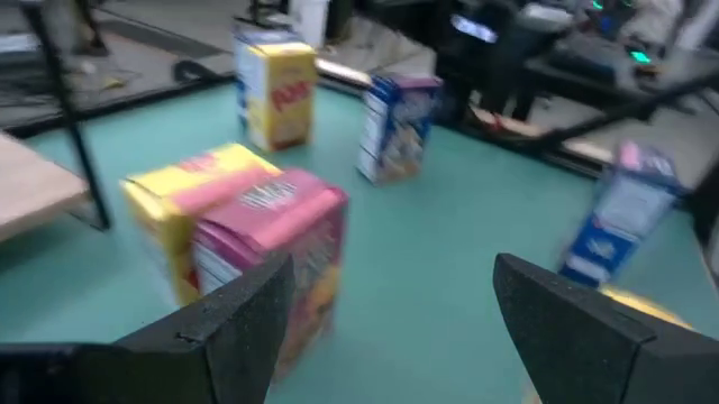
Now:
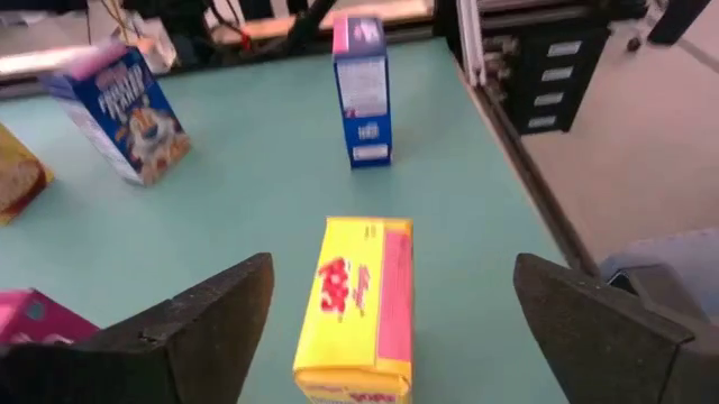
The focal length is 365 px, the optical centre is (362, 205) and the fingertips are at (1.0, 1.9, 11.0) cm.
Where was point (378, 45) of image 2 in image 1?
[670, 177]
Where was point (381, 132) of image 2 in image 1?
[614, 258]
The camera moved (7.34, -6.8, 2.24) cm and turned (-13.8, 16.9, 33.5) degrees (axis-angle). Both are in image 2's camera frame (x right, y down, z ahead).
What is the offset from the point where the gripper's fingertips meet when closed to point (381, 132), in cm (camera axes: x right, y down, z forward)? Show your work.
Match in image 1: (614, 258)
Lens distortion: small
With the camera's turn undone = (614, 258) rotated by (13.8, -16.9, -33.5) degrees = (454, 69)
Parallax in x = 454 - 381 = 73 px
Pixels from centre = 454 - 362 = 92 px
Depth = (focal length * move right - pixels from centre * move ahead) / parallax = (365 * 7.34 - 92 * 2.24) / 73 = (2679.1 - 206.08) / 73 = 2473.02 / 73 = 33.9 cm
Right of the camera = (x - centre x) * depth / focal length = (381 - 362) * 33.9 / 365 = 1.8 cm
Down from the camera = (y - centre y) * depth / focal length = (132 - 205) * 33.9 / 365 = -6.8 cm
Offset = (right, down, depth) - fingertips = (1.8, -6.8, 33.9) - (1.0, 1.9, 11.0) = (0.8, -8.7, 22.9) cm
If I closed now, would that point be between the fingertips? no
